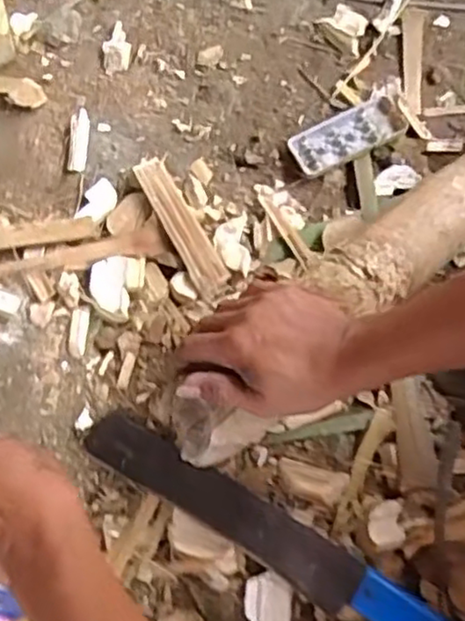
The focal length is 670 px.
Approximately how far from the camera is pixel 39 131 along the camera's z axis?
2.122ft

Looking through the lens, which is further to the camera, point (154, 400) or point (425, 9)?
point (425, 9)

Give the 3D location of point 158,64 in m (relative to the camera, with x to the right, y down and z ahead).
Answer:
(-0.077, -0.251, 0.690)

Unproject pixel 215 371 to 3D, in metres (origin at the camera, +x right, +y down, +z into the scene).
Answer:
(-0.013, 0.045, 0.489)

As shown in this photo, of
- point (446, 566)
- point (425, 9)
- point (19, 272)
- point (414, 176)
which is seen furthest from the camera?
point (425, 9)

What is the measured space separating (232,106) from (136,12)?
14.9 cm

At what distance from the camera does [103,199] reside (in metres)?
0.627

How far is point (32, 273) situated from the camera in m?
0.594

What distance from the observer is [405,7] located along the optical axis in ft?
2.396

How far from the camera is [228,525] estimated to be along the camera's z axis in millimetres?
539

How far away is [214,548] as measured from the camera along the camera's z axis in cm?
52.5

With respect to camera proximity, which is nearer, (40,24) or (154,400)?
(154,400)

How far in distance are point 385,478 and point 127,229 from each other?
1.018 ft

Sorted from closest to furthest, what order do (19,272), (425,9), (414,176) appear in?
1. (19,272)
2. (414,176)
3. (425,9)

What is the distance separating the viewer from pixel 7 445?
1.348ft

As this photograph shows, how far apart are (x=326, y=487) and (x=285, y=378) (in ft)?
0.443

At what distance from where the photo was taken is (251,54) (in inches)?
27.11

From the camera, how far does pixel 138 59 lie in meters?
0.690

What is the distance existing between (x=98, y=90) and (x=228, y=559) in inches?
18.16

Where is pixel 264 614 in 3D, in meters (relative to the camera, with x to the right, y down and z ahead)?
(0.023, 0.231, 0.513)

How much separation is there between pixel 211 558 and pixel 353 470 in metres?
0.137

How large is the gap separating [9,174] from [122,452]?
0.948 ft

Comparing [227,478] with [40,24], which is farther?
[40,24]
